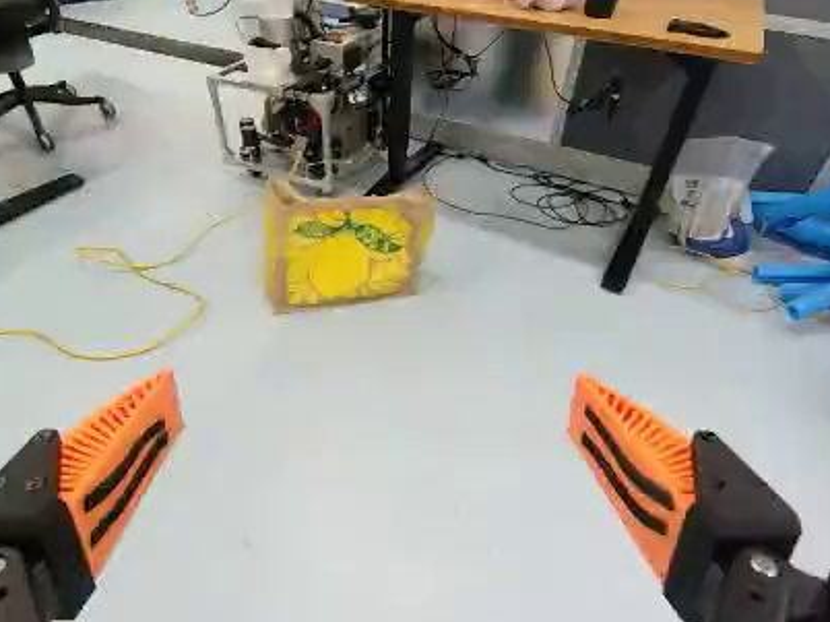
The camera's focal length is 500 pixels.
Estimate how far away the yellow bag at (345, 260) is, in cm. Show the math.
Actual span ≈ 29.6 cm
Opposite edges: (344, 302), (349, 196)
Apparent span = √((349 - 344)² + (302 - 196)²) = 106 px
Depth = focal length × actual span / apparent span = 500 × 29.6 / 106 = 139.6 cm
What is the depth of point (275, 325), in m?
1.367
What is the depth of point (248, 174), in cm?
201.0
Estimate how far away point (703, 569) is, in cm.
11.1
